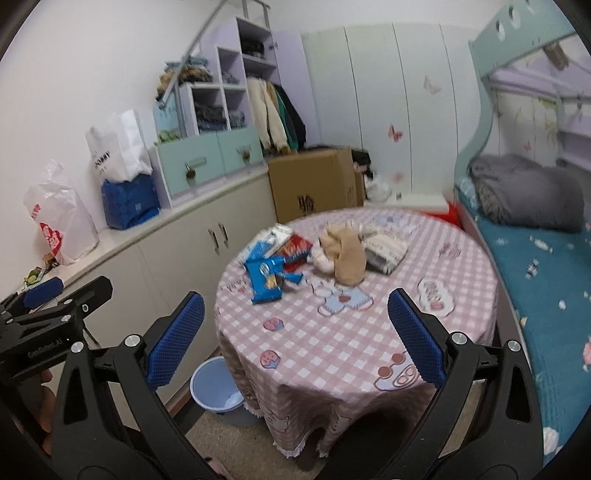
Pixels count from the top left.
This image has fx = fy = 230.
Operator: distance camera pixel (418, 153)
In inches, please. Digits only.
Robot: 60
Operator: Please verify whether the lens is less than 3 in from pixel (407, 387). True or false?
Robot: false
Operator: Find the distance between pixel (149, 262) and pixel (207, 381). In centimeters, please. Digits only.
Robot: 51
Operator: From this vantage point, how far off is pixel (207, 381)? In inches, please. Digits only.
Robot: 28
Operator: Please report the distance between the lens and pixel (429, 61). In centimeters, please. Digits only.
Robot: 116
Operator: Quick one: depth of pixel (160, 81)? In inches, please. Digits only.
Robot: 40
